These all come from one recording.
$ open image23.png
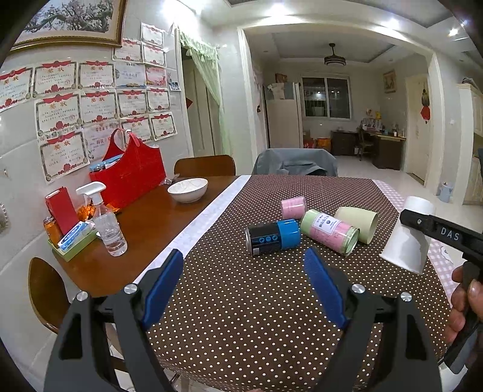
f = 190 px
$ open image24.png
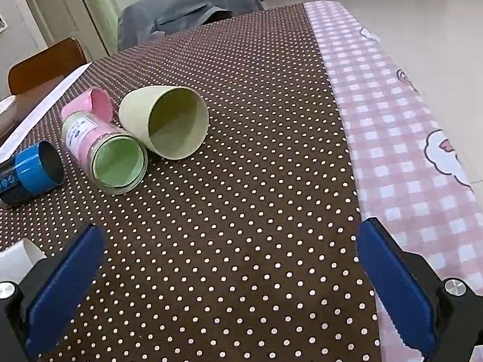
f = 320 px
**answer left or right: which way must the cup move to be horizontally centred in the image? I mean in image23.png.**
left

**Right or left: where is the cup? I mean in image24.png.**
left

